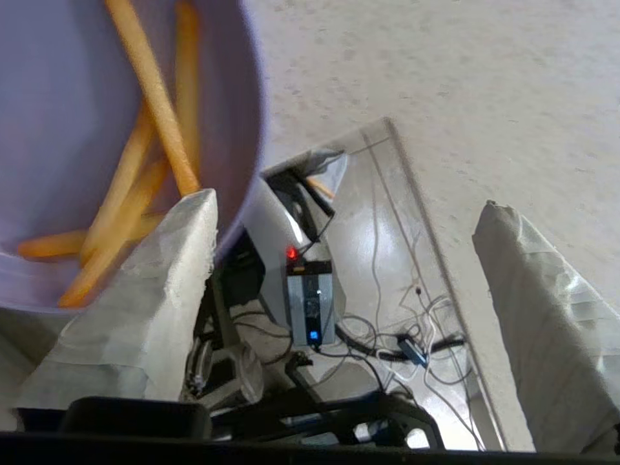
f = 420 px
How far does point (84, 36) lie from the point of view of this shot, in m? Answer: 0.163 m
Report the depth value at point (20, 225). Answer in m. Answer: 0.203 m
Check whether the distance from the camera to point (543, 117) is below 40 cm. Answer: yes
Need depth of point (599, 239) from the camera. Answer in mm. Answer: 220 mm
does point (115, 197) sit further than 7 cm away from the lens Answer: yes
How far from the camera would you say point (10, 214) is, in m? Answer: 0.199 m
